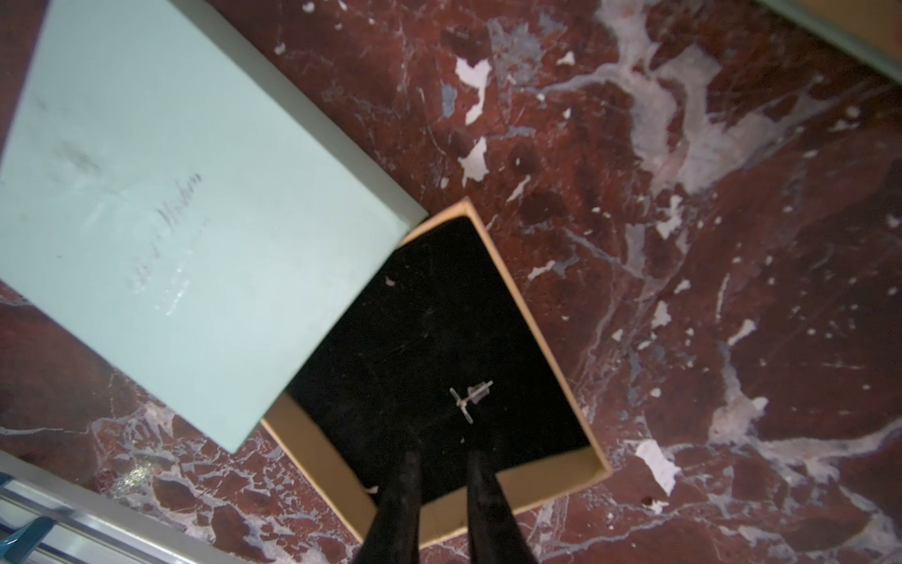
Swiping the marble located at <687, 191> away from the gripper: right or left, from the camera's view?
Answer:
Right
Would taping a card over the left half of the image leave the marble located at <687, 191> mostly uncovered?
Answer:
Yes
